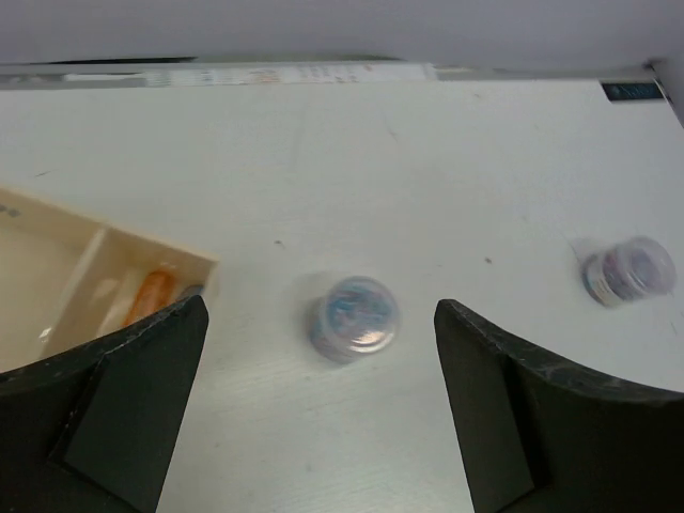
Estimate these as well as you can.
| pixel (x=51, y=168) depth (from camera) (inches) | 13.1 |
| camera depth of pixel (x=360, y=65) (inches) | 18.4 |
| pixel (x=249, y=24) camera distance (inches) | 15.7 |
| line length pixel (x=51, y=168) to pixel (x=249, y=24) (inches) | 8.7 |
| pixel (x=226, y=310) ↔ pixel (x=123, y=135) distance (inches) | 7.0 |
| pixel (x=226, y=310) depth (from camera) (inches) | 13.0 |
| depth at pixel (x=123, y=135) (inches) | 14.1 |
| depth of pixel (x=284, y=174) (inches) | 15.2 |
